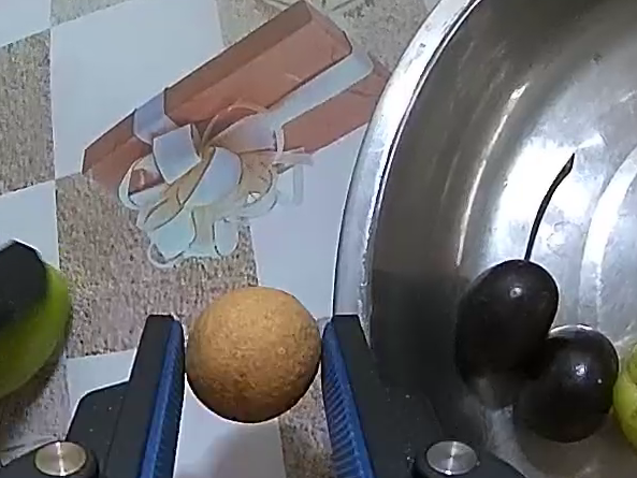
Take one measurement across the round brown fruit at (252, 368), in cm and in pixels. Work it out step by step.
Physical span ~ 2.7 cm
Edges: (249, 424), (257, 285)
Span in the image = sqrt((257 - 249)**2 + (424 - 285)**2) = 139 px
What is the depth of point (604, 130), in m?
0.166
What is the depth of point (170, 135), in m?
0.210
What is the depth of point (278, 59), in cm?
20.7
